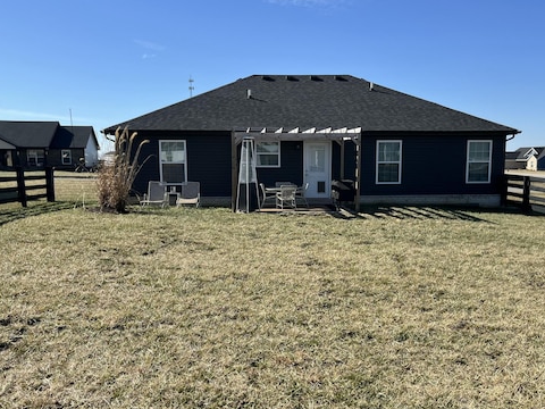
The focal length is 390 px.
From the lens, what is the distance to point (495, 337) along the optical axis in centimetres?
373

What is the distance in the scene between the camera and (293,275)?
5653mm

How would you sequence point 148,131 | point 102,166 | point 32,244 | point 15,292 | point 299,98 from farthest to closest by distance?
point 299,98 > point 148,131 > point 102,166 > point 32,244 > point 15,292

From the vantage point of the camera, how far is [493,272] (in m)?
5.82

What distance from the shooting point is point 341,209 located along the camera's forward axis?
40.6ft

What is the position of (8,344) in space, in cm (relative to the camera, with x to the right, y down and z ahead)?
(-241, 128, 374)

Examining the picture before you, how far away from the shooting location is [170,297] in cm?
486

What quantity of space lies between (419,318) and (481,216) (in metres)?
8.65

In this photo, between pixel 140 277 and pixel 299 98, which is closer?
pixel 140 277

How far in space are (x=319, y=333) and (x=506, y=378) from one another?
1651mm

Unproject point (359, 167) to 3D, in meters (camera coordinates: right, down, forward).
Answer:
(2.66, -1.13, 11.62)

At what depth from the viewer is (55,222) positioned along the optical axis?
9530 mm

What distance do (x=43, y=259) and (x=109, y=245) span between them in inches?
44.8

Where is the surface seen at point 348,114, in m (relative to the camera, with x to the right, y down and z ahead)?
(3.02, -3.59, 15.16)

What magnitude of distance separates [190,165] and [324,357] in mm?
11383

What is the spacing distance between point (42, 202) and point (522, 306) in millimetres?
13885

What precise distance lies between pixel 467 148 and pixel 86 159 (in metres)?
44.8

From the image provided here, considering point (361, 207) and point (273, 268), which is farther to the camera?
point (361, 207)

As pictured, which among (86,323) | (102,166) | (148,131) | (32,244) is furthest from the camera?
(148,131)

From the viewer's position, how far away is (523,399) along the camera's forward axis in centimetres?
281

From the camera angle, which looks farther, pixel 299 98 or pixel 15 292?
pixel 299 98

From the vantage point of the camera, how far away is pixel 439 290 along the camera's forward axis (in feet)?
16.5

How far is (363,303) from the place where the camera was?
15.1ft
